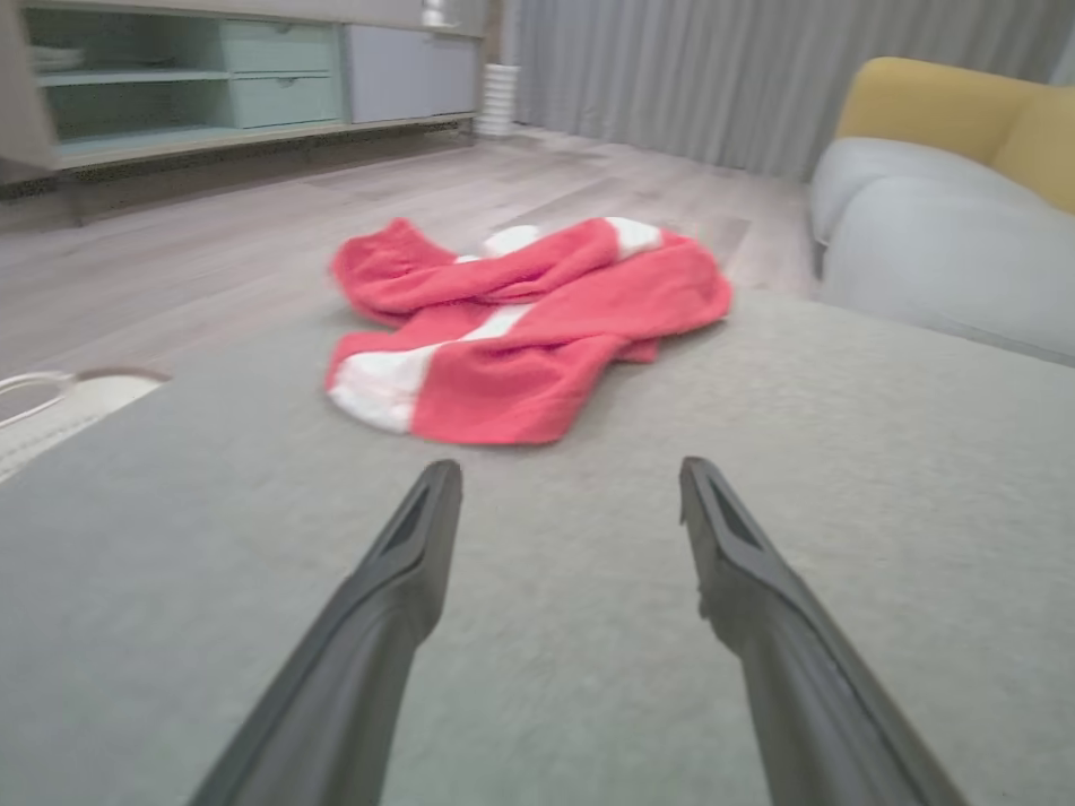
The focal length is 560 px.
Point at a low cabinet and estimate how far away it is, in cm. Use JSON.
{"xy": [183, 80], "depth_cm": 155.0}
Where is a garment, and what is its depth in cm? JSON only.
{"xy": [523, 328], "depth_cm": 26.1}
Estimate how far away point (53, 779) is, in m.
0.134
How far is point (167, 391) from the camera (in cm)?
26.4
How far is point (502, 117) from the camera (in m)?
2.978
